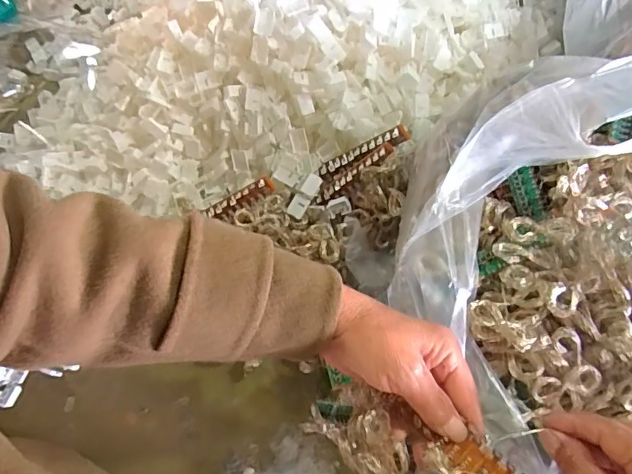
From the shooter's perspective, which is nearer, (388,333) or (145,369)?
(388,333)

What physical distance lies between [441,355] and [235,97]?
37.7 cm

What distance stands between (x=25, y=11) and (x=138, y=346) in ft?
2.15

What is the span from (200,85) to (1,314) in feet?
1.18

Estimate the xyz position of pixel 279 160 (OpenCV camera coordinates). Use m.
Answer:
(-0.043, -0.090, 0.559)

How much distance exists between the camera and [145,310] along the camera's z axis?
0.28 metres

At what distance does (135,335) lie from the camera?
29.4 cm

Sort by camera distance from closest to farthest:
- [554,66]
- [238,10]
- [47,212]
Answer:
1. [47,212]
2. [554,66]
3. [238,10]

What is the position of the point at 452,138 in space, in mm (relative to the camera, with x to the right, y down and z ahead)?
(128, -92, 446)

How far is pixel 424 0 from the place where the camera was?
21.91 inches

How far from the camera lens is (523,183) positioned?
0.43 metres

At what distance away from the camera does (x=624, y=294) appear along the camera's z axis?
35.0 centimetres

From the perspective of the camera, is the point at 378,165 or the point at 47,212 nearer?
the point at 47,212

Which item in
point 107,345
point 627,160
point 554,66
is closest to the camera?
point 107,345

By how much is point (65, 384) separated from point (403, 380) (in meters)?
0.43

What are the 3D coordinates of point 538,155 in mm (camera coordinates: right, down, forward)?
(164, -60, 348)

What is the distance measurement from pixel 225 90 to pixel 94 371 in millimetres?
361

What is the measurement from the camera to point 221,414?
53.3 centimetres

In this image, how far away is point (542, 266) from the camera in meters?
0.38

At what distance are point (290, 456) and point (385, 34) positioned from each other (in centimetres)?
47.8

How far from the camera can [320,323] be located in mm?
309

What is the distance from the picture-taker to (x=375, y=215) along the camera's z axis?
0.54m

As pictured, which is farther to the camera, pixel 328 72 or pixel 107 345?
pixel 328 72
